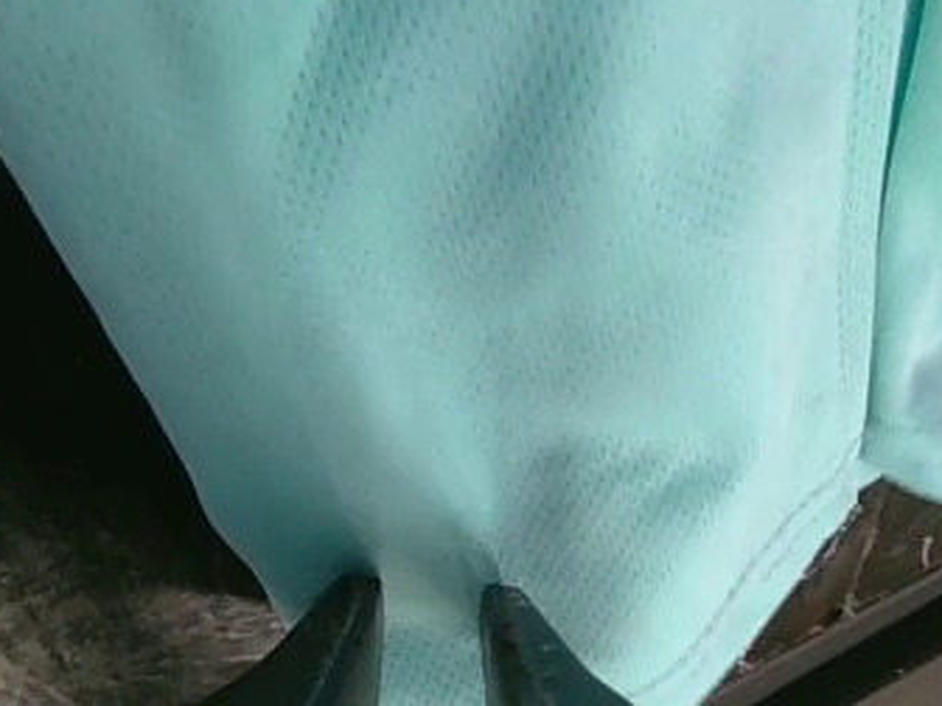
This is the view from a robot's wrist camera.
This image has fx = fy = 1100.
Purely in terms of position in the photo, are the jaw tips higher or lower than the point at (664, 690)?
higher
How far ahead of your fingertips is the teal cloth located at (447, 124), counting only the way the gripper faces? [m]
0.012
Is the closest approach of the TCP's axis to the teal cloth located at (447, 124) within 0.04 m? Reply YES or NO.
NO
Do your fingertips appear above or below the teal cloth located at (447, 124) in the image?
below
